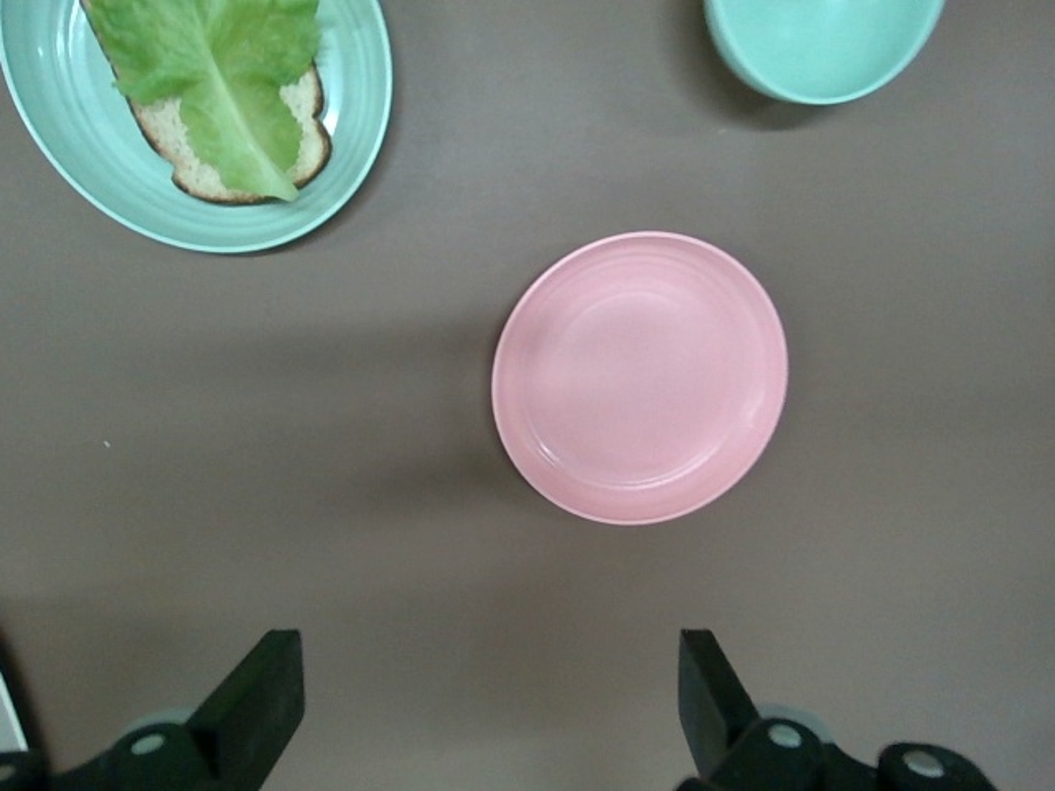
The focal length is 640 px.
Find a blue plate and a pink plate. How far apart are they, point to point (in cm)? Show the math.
Blue plate: pixel (78, 119), depth ≈ 34.8 cm
Pink plate: pixel (638, 386), depth ≈ 43.7 cm
Offset across the image ≈ 35.3 cm
Depth offset = 43.7 − 34.8 = 8.9 cm
Distance = √(offset across the image² + depth offset²) = √(35.3² + 8.9²) = 36.4 cm
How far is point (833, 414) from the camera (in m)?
0.465
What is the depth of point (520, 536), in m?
0.462
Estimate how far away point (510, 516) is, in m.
0.457
